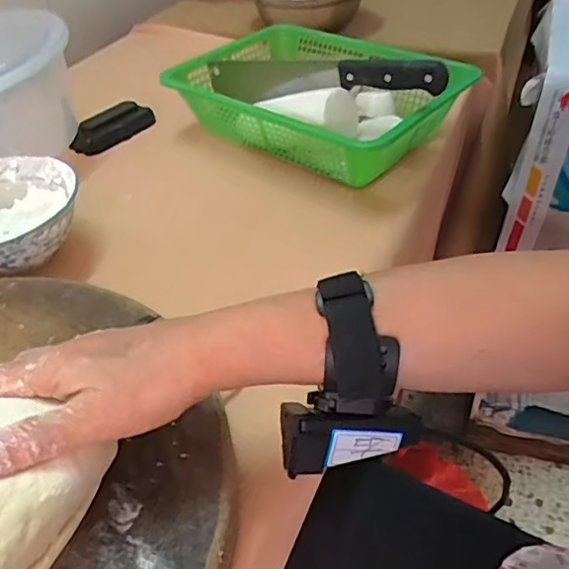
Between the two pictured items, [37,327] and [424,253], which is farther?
[424,253]

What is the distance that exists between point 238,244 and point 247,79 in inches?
8.01

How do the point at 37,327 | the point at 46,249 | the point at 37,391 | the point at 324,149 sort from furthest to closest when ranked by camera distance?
the point at 324,149 → the point at 46,249 → the point at 37,327 → the point at 37,391

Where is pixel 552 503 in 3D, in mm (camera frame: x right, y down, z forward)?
(495, 404, 1061)

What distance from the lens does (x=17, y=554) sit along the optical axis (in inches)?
9.51

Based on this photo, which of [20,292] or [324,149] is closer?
[20,292]

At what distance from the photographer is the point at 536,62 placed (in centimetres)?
101.6

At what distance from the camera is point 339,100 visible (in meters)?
0.59

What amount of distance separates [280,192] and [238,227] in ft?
0.20

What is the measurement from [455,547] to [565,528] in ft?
2.40

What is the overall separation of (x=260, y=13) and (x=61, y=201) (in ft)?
1.73

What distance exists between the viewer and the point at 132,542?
0.29 m

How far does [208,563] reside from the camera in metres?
0.28

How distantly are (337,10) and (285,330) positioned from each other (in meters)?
0.66

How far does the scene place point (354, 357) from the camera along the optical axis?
271 millimetres

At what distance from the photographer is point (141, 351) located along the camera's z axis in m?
0.28

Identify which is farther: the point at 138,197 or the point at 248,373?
the point at 138,197

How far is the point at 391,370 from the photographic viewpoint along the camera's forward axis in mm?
279

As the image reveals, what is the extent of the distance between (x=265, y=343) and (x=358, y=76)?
0.39 m

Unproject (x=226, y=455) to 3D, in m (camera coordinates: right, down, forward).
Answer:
(-0.033, 0.098, 0.328)

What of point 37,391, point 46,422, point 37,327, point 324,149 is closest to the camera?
point 46,422

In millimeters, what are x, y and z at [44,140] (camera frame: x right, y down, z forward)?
(-278, -167, 667)

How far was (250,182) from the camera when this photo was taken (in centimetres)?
59.0
